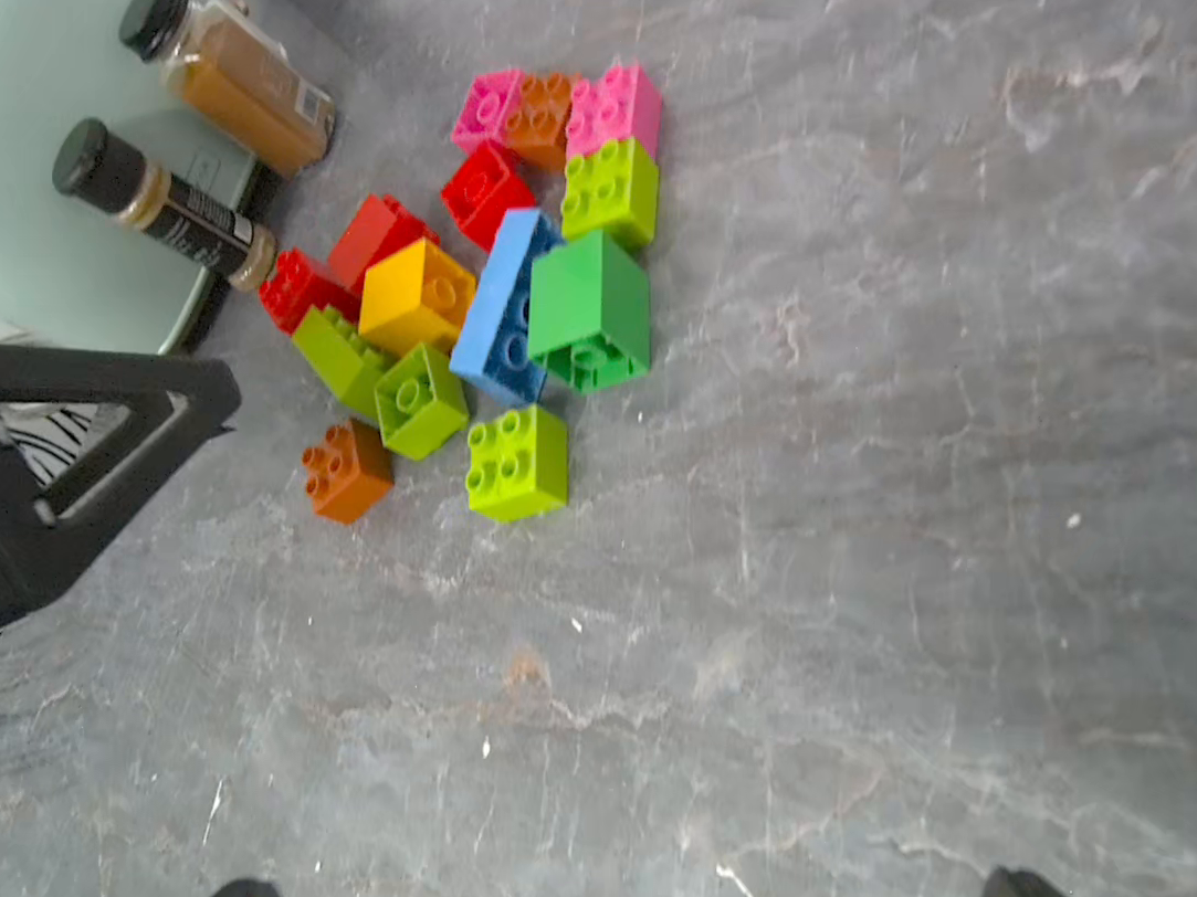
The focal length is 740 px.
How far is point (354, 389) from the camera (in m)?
0.320
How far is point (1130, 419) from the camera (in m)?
0.181
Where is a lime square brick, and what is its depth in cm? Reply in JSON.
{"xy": [516, 485], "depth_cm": 26.3}
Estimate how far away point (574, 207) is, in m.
0.287
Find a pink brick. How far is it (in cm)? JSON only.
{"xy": [620, 98], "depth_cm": 29.3}
